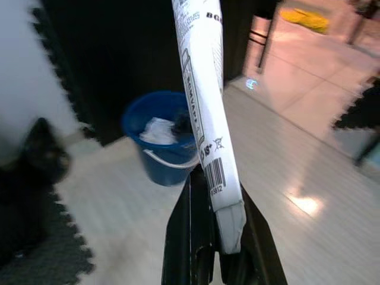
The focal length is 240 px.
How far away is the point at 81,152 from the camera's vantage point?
40.47 inches

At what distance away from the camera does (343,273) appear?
76.1 cm

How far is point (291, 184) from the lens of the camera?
3.089 ft

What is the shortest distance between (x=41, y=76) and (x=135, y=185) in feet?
1.68

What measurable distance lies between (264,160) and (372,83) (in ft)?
1.63

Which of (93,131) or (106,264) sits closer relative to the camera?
(106,264)

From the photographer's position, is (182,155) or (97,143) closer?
(182,155)

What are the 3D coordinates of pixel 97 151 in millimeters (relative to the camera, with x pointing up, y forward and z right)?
(-54, 1036, -398)

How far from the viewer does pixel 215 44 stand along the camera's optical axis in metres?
0.09

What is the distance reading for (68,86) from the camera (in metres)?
0.86

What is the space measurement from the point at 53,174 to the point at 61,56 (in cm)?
42.9

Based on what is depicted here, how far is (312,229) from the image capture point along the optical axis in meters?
0.84

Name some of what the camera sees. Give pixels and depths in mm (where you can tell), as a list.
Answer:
- white printed tube [204,113]: 75 mm
- bucket [159,142]

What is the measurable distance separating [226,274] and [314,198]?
97.6 cm

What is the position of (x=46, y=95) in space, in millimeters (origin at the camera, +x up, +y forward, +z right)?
(159, 869, -521)

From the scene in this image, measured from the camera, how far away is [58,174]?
915 millimetres

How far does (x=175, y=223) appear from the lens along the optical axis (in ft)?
0.23

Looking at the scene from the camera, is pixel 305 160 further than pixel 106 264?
Yes
